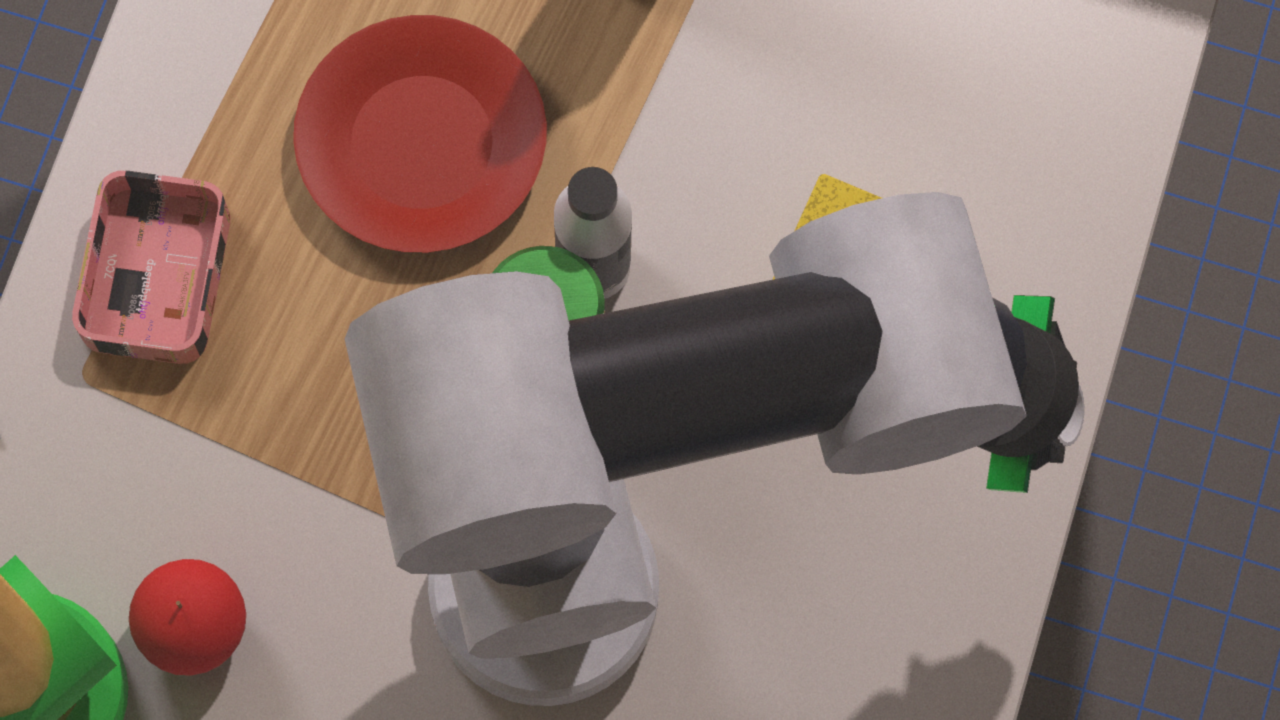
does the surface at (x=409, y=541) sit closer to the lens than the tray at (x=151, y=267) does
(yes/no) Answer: Yes.
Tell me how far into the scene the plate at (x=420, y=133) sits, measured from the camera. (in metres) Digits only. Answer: 1.95
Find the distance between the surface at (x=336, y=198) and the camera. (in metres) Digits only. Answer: 1.93
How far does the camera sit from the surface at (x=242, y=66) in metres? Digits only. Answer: 1.97
